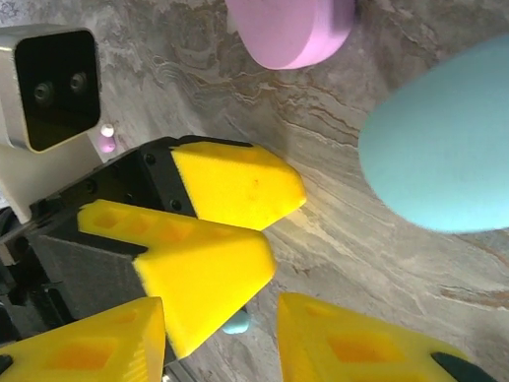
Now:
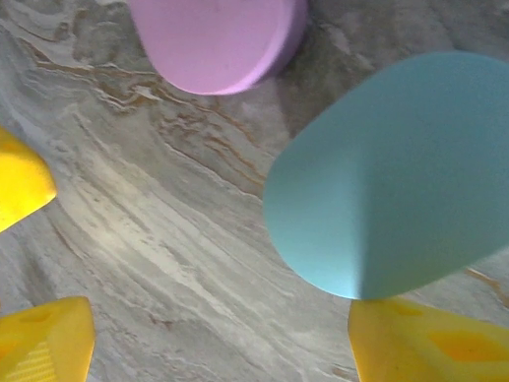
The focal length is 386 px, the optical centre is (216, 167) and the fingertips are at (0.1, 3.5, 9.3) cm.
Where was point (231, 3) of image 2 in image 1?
[286, 1]
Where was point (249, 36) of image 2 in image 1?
[300, 19]
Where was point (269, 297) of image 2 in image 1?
[376, 231]
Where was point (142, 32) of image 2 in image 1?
[243, 40]
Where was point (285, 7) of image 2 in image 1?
out of view
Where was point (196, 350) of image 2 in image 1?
[330, 292]
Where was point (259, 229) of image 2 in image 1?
[358, 173]
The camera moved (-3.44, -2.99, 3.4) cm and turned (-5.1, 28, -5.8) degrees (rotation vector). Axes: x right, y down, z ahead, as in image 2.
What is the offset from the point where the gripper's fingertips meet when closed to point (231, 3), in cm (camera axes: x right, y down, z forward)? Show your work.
In image 1: (286, 1)
Lens distortion: small
With the camera's turn undone = (286, 1) rotated by (5.1, -28, 5.8) degrees = (112, -48)
Disparity in x = 112 - 231 = -119 px
Pixels from centre = 112 - 216 = -104 px
Depth = (focal length * move right - pixels from centre * move ahead) / disparity = (386 * (-3.44) - (-104) * 3.4) / (-119) = (-1327.84 - (-353.6)) / (-119) = -974.24 / (-119) = 8.2 cm
Right of the camera = (x - centre x) * depth / focal length = (231 - 216) * 8.2 / 386 = 0.3 cm
Down from the camera = (y - centre y) * depth / focal length = (3 - 167) * 8.2 / 386 = -3.5 cm
From the fingertips = (right, down, depth) - fingertips = (0.3, -3.5, 8.2) - (0.1, 3.5, 9.3) = (0.2, -7.0, -1.1) cm
Between the fingers? no
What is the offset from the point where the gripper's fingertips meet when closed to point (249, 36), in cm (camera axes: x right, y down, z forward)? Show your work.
In image 1: (300, 19)
Lens distortion: small
With the camera's turn undone = (300, 19) rotated by (5.1, -28, 5.8) degrees = (125, -23)
Disparity in x = 125 - 249 = -124 px
Pixels from centre = 125 - 216 = -91 px
Depth = (focal length * move right - pixels from centre * move ahead) / disparity = (386 * (-3.44) - (-91) * 3.4) / (-124) = (-1327.84 - (-309.4)) / (-124) = -1018.44 / (-124) = 8.2 cm
Right of the camera = (x - centre x) * depth / focal length = (249 - 216) * 8.2 / 386 = 0.7 cm
Down from the camera = (y - centre y) * depth / focal length = (36 - 167) * 8.2 / 386 = -2.8 cm
From the fingertips = (right, down, depth) - fingertips = (0.7, -2.8, 8.2) - (0.1, 3.5, 9.3) = (0.6, -6.3, -1.1) cm
Between the fingers? no
